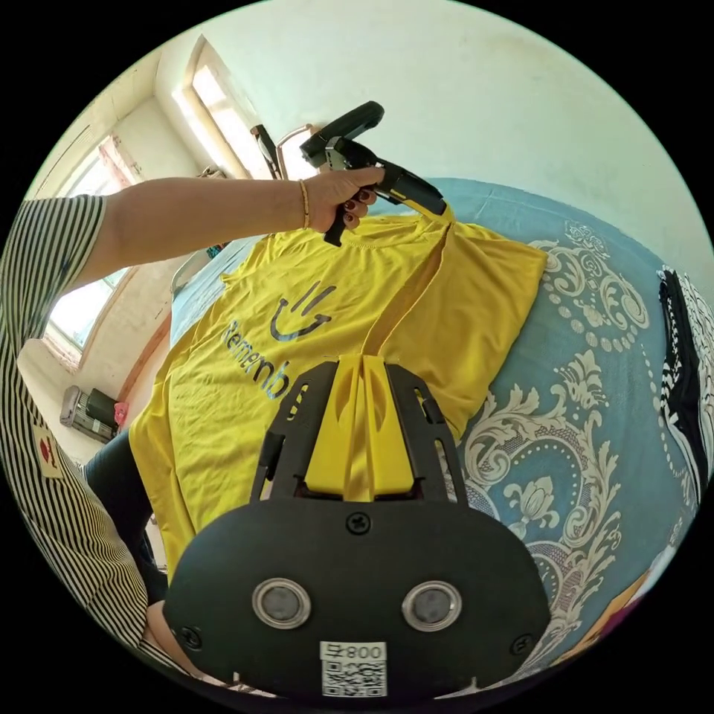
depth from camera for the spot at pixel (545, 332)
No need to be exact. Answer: 21 cm.
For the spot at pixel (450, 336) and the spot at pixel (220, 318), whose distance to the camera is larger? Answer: The spot at pixel (220, 318).
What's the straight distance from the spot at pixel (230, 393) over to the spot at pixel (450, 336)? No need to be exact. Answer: 38 cm.
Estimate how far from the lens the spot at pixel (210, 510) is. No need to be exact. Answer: 22 cm.
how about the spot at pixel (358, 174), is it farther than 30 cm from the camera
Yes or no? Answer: No.
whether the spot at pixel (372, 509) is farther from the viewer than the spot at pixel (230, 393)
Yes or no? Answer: No.
